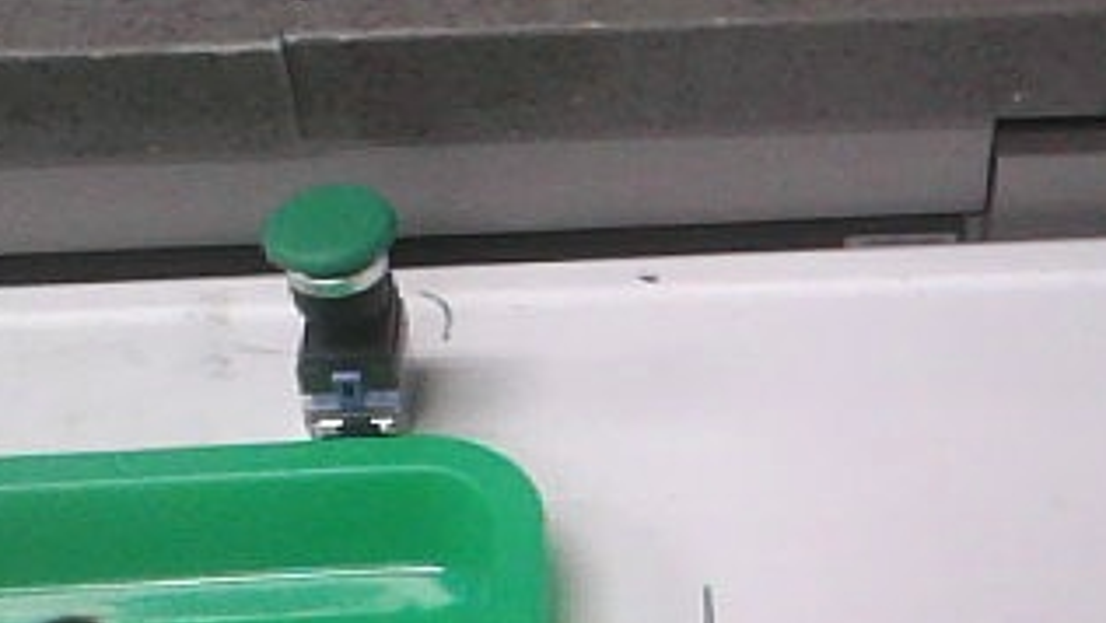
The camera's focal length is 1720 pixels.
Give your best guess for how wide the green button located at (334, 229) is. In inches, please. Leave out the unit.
1.4
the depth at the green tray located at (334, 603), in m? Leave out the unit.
0.475
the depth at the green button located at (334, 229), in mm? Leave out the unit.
489
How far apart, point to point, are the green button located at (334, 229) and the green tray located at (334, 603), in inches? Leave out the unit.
4.1
